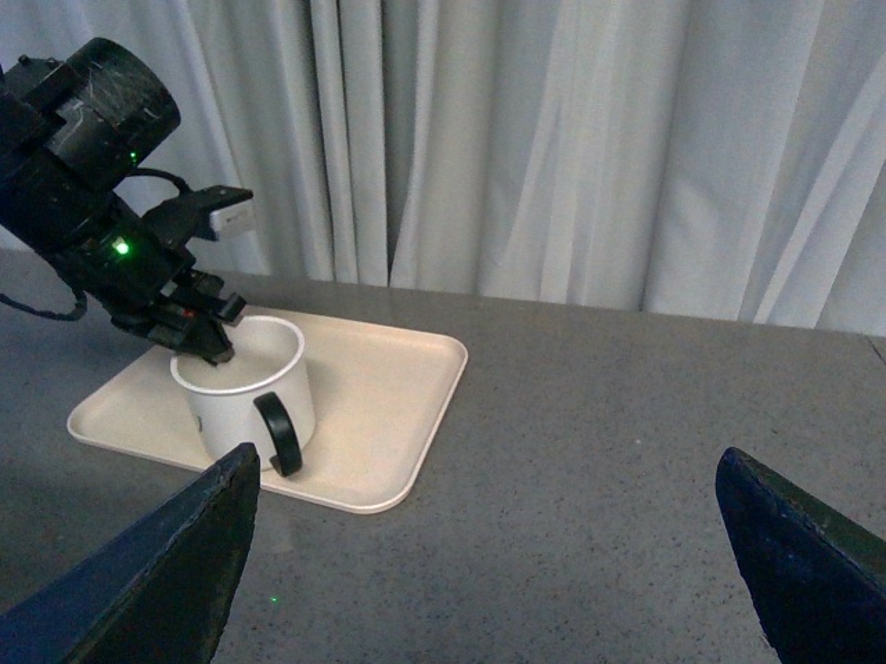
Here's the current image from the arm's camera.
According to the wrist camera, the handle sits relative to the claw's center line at 193 millimetres down.
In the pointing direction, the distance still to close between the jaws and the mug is 234 millimetres.
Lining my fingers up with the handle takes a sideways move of 116 millimetres to the left.
